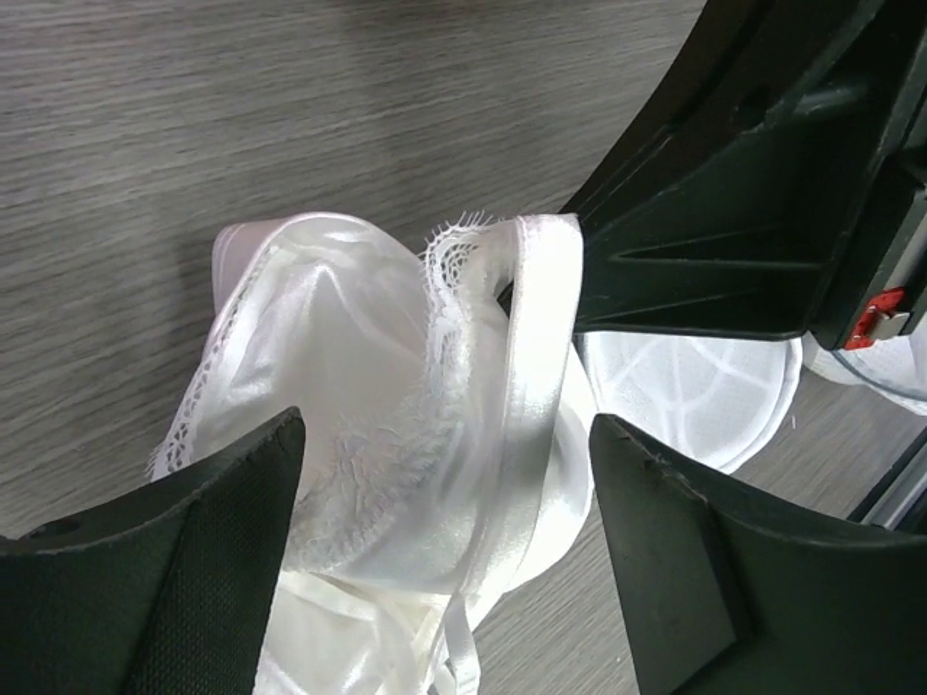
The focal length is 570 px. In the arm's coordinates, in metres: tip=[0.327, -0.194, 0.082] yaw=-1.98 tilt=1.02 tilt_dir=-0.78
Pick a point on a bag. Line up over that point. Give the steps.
Bag: at (445, 484)
Spot straight below the gripper: (452, 420)
Gap right in the picture ≈ -0.008 m
Gap up in the picture ≈ -0.014 m
Picture right, in the arm's axes = (cos(yaw), sin(yaw)) = (cos(-1.98), sin(-1.98)) = (-0.398, -0.917)
Picture up, in the arm's axes = (-sin(yaw), cos(yaw)) = (0.917, -0.398)
Move = gap right × picture right + gap up × picture up = -0.008 × (-0.398, -0.917) + (-0.014) × (0.917, -0.398) = (-0.010, 0.013) m
New position = tip + move = (0.327, -0.194) + (-0.010, 0.013) = (0.317, -0.181) m
Distance to move = √((-0.010)² + 0.013²) = 0.016 m
Lined up before moving (within 0.02 m)? 0.016 < 0.02, so yes
